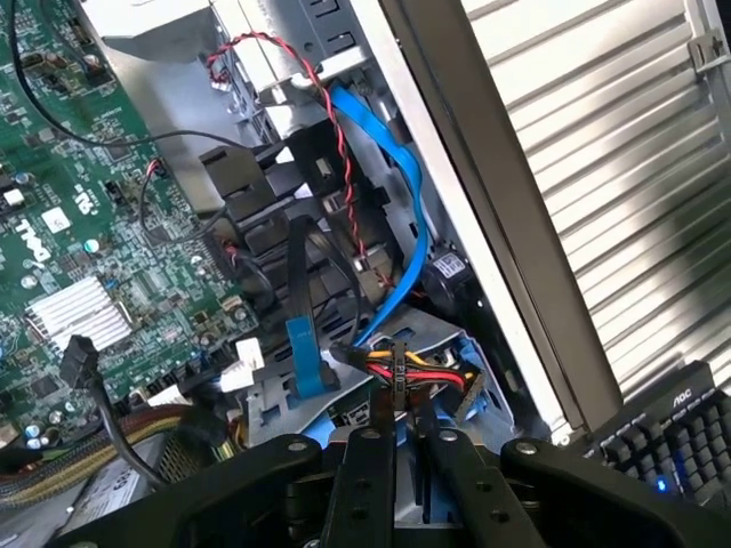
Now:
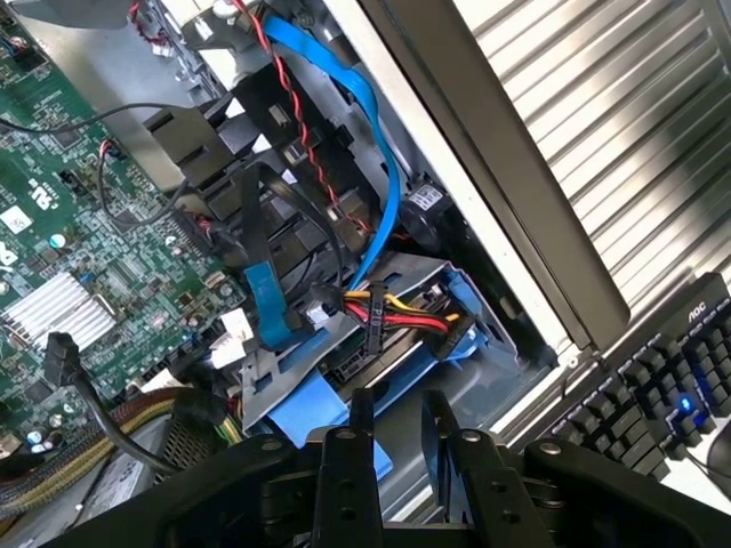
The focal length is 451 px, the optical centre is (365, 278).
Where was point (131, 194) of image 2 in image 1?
[168, 211]
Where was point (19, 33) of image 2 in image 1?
[94, 52]
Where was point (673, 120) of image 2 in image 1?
[681, 211]
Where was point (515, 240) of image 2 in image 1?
[527, 320]
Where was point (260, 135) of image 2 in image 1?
[304, 183]
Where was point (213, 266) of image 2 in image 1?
[232, 290]
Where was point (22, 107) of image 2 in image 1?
[82, 118]
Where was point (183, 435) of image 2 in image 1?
[176, 450]
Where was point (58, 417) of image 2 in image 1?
[59, 414]
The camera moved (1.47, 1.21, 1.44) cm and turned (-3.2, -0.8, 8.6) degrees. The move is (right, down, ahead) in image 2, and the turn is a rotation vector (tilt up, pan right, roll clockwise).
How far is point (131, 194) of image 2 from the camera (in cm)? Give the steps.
Match in image 1: (168, 211)
Lens distortion: small
Without the rotation = (168, 211) rotated by (3.2, 0.8, -8.6) degrees = (164, 216)
Shift in x = 164 - 131 = 33 px
Pixels from centre = 164 - 365 = -201 px
Depth = (focal length * move right - pixels from centre * move ahead) / shift = (451 * 1.47 - (-201) * 1.44) / 33 = (662.97 - (-289.44)) / 33 = 952.41 / 33 = 28.9 cm
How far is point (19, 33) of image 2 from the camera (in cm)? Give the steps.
Match in image 1: (94, 52)
Lens distortion: small
Without the rotation = (94, 52) rotated by (3.2, 0.8, -8.6) degrees = (62, 66)
Shift in x = 62 - 19 = 43 px
Pixels from centre = 62 - 365 = -303 px
Depth = (focal length * move right - pixels from centre * move ahead) / shift = (451 * 1.47 - (-303) * 1.44) / 43 = (662.97 - (-436.32)) / 43 = 1099.29 / 43 = 25.6 cm
